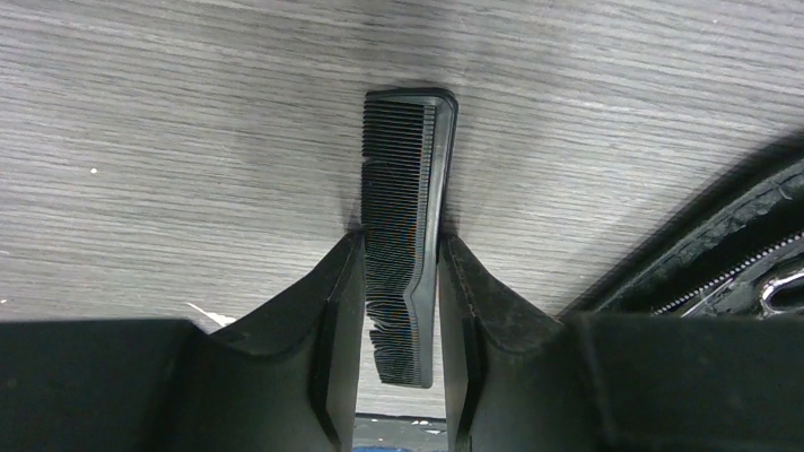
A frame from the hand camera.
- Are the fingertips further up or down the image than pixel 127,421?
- Up.
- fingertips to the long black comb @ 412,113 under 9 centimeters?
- Yep.
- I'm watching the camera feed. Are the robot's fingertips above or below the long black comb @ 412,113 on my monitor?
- Below.
